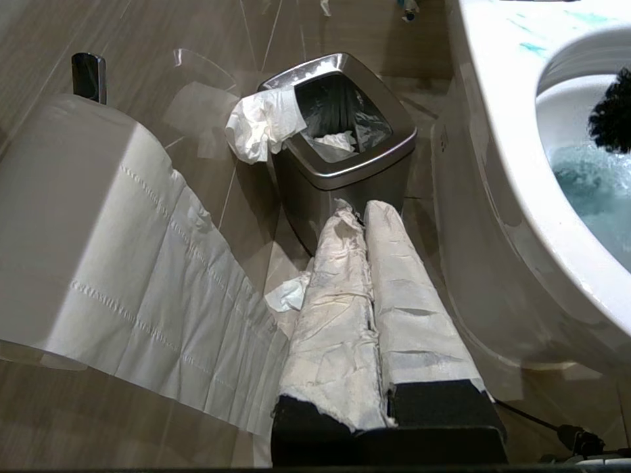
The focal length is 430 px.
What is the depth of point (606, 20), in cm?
50.4
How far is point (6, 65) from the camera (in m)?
0.23
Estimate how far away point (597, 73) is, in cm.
53.4
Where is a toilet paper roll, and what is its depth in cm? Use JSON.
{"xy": [64, 229], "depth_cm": 16.6}
